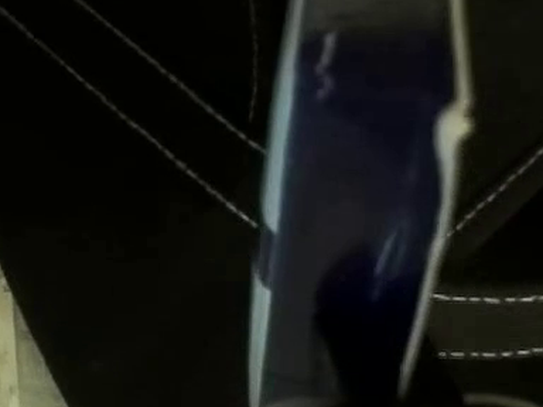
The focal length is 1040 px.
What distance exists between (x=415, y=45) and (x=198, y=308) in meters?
0.266

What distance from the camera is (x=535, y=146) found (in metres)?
0.360

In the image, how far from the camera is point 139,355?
388 millimetres

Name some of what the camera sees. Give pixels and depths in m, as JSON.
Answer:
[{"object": "black bag", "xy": [112, 65], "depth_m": 0.436}]

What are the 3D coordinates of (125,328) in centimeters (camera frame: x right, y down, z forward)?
(-5.7, 4.9, 39.9)

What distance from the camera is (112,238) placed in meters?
0.423

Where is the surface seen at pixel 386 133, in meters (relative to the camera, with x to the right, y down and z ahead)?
(0.013, -0.008, 0.126)

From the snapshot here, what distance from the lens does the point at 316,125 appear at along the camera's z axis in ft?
0.415

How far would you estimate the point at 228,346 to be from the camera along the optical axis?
14.23 inches

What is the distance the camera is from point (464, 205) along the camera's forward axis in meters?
0.359

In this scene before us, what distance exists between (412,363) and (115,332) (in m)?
0.271

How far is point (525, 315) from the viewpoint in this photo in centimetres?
33.9

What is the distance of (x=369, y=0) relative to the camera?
12.6cm
